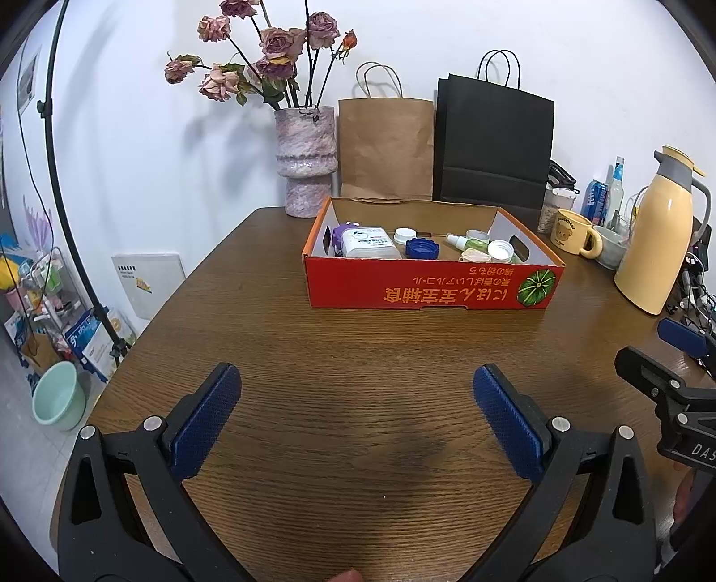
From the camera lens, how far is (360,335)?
0.285m

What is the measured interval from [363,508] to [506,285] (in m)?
0.275

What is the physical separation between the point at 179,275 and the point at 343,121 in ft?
2.386

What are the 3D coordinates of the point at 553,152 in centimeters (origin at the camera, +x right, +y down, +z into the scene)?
(51.6, -34.2, 52.2)

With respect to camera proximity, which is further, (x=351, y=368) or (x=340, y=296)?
(x=340, y=296)

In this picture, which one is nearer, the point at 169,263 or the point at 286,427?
the point at 286,427

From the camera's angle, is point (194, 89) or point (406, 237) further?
point (194, 89)

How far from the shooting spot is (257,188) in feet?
2.127

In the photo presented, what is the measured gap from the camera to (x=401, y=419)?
0.202m

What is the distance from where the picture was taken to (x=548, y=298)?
0.305 metres

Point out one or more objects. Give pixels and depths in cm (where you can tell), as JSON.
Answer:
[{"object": "brown wooden table", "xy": [313, 340], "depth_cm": 28.0}, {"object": "black paper bag", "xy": [492, 143], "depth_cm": 45.1}, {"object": "white bottle", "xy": [368, 241], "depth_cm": 33.3}, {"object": "red cardboard box", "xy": [429, 288], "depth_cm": 29.9}, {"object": "brown paper bag", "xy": [384, 148], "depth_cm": 52.2}, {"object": "small green spray bottle", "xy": [463, 241]}]

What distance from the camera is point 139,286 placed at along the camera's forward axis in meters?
0.855

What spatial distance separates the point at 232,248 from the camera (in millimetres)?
460

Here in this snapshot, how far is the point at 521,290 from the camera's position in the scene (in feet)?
0.975

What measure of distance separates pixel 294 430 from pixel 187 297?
0.839 feet

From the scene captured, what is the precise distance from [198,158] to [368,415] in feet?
2.427

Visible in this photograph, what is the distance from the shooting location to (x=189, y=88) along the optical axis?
0.490m

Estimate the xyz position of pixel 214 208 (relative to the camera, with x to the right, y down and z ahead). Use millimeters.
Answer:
(-400, -212, 684)
